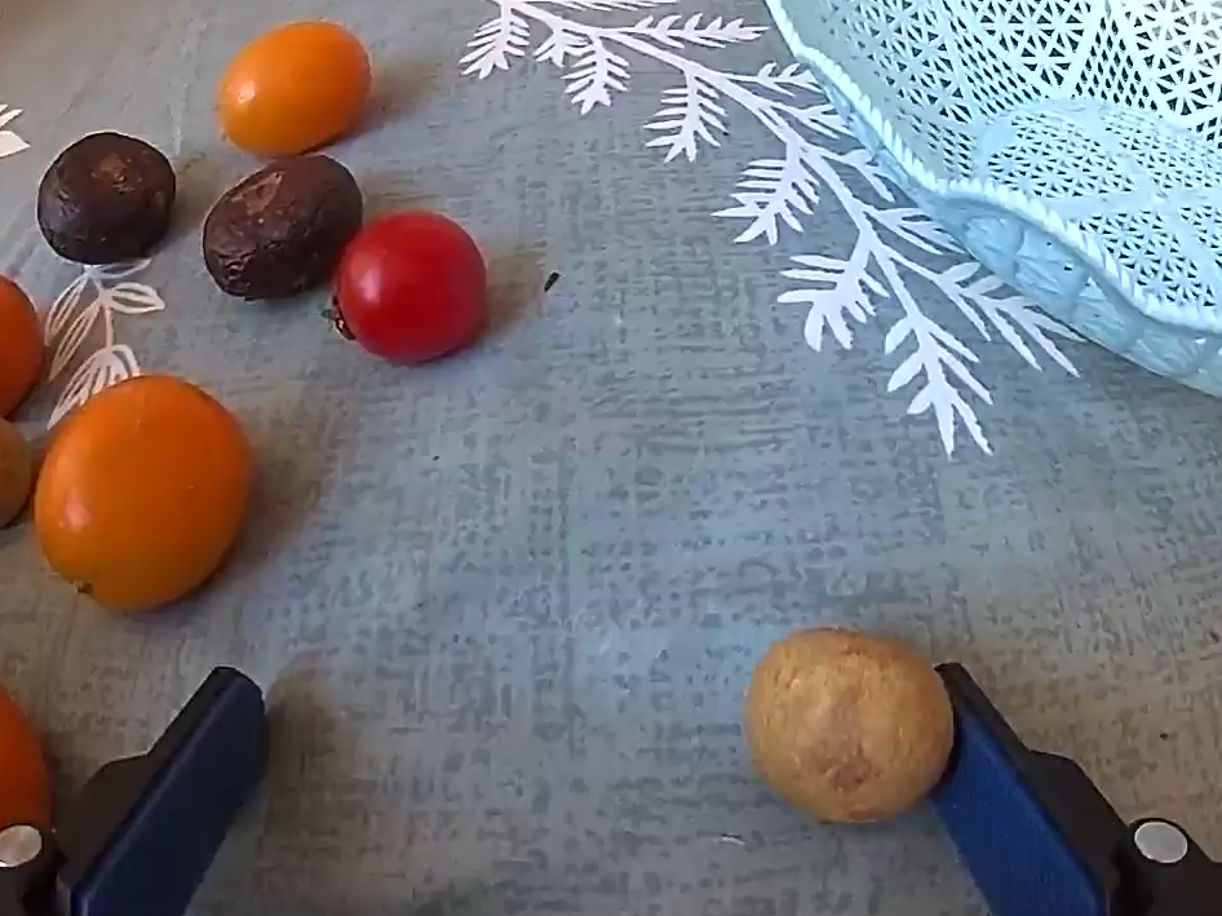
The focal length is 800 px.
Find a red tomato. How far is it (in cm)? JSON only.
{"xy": [410, 275], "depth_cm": 14.1}
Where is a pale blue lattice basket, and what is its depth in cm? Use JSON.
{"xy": [1221, 177], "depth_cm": 16.3}
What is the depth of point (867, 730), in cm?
8.7
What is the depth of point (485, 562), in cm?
12.7
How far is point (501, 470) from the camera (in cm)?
13.7
